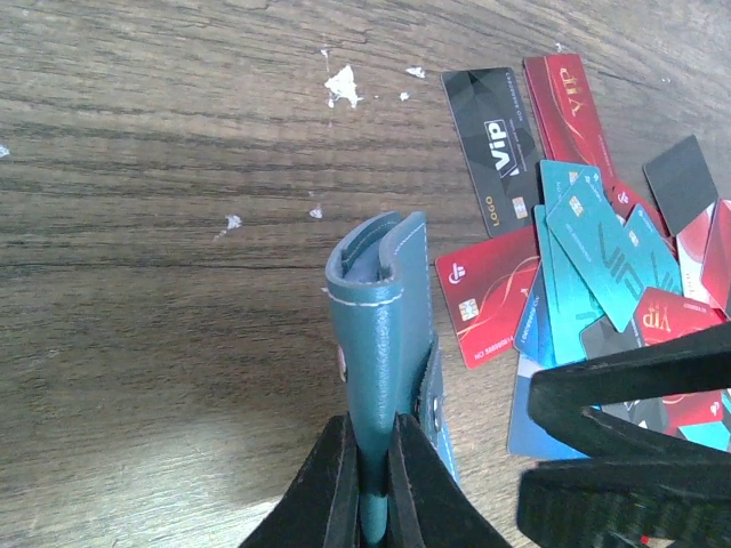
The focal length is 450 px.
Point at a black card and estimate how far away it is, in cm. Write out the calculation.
Position in the image: (488, 111)
Endpoints: (476, 69), (522, 226)
Size in the image = sqrt((522 - 476)^2 + (226 - 69)^2) = 164 px
Real size ≈ 8.5 cm
Distance from the camera = focal length * real size / size in the image = 450 * 8.5 / 164 = 23.3 cm
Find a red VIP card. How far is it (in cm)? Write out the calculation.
Position in the image: (486, 279)
Endpoints: (482, 242), (513, 338)
Size in the image = sqrt((513 - 482)^2 + (338 - 242)^2) = 101 px
Real size ≈ 5.0 cm
Distance from the camera = focal length * real size / size in the image = 450 * 5.0 / 101 = 22.3 cm
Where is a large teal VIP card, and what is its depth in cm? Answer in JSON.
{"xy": [583, 222], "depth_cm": 25.5}
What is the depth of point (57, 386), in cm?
12.9
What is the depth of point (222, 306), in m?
0.155
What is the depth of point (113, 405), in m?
0.136
